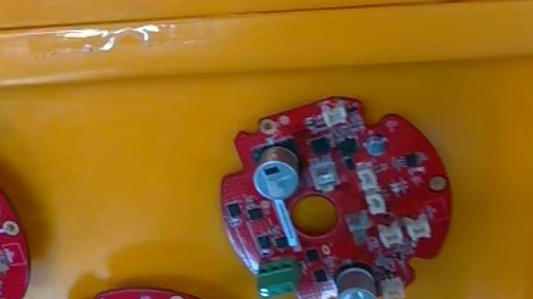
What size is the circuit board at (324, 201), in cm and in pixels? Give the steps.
Actual size ≈ 9.1 cm
Edges: (222, 207), (450, 195)
Size in the image = √((450 - 222)² + (207 - 195)²) = 228 px
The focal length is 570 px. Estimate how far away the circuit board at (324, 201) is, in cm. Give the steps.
Distance = focal length · actual size / size in the image = 570 · 9.1 / 228 = 22.8 cm
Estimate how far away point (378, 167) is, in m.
0.218
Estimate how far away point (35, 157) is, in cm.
22.4
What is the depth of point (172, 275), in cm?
24.6
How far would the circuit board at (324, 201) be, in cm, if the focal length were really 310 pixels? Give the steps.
Distance = focal length · actual size / size in the image = 310 · 9.1 / 228 = 12.4 cm
